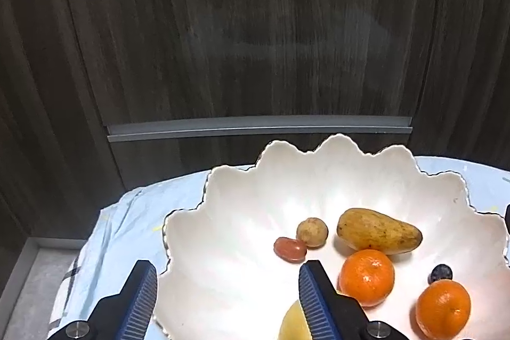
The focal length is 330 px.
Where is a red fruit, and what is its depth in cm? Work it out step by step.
Pixel: (290, 248)
Opposite edges: (273, 245), (306, 255)
Apparent size = sqrt((306 - 273)^2 + (255 - 245)^2) = 34 px
True size ≈ 3.0 cm
Depth = focal length * true size / apparent size = 330 * 3.0 / 34 = 29.1 cm
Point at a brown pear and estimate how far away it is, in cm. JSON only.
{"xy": [379, 230], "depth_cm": 23.7}
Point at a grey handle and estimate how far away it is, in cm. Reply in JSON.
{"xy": [258, 130], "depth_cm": 56.7}
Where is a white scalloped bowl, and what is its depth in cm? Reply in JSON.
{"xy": [231, 226], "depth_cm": 27.3}
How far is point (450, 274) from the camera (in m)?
0.228
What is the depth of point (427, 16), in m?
0.405
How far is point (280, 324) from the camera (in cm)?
23.6
